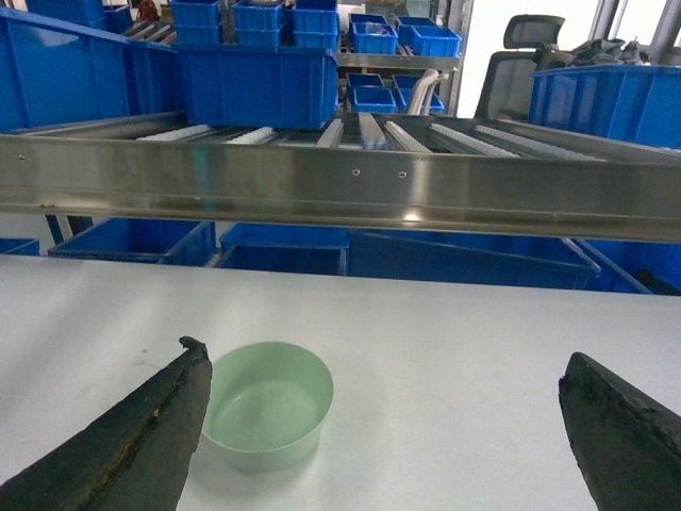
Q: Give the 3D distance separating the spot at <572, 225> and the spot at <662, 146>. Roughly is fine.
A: 0.62 meters
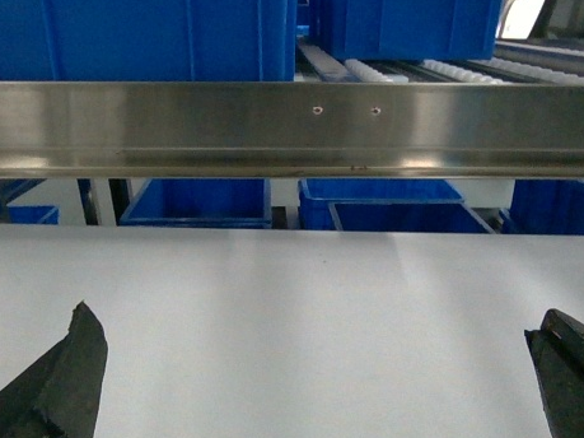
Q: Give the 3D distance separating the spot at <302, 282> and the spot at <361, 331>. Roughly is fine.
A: 0.09 meters
